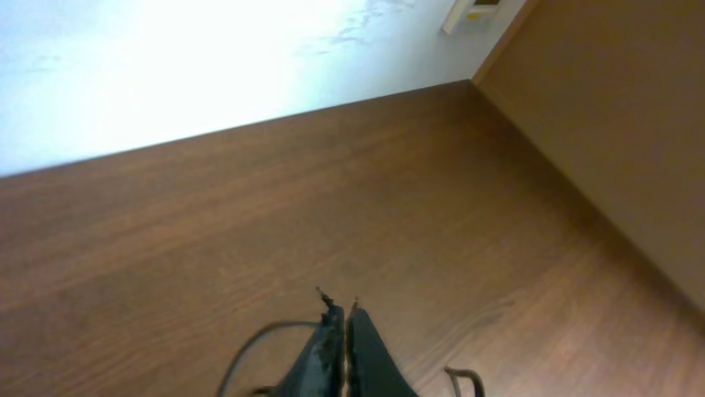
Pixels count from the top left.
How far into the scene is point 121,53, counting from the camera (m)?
About 0.346 metres.
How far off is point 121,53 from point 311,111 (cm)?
About 29.5 centimetres.
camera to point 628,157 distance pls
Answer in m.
About 0.666 metres.
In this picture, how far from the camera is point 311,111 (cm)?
About 59.6 centimetres.
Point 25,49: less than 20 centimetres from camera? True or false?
False.
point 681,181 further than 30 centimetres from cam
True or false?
True.
